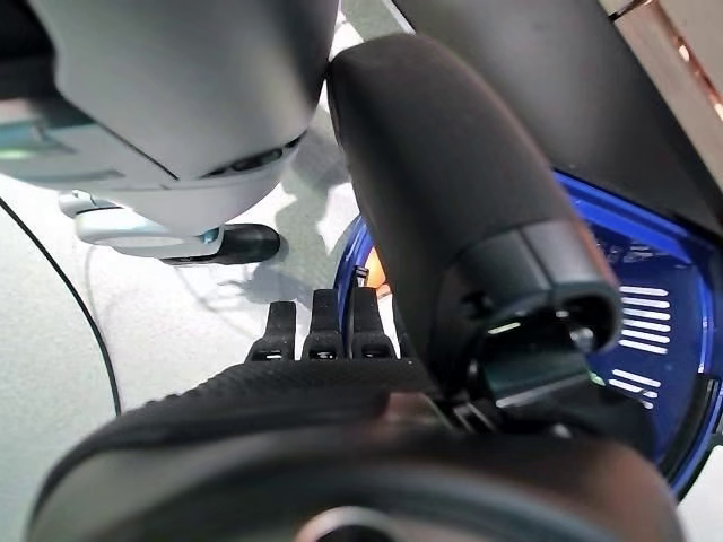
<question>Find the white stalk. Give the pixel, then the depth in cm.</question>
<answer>not visible</answer>
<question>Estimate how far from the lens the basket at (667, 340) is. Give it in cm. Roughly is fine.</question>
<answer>42 cm</answer>
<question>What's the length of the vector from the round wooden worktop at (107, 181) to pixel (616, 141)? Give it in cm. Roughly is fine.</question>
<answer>can't see any round wooden worktop</answer>
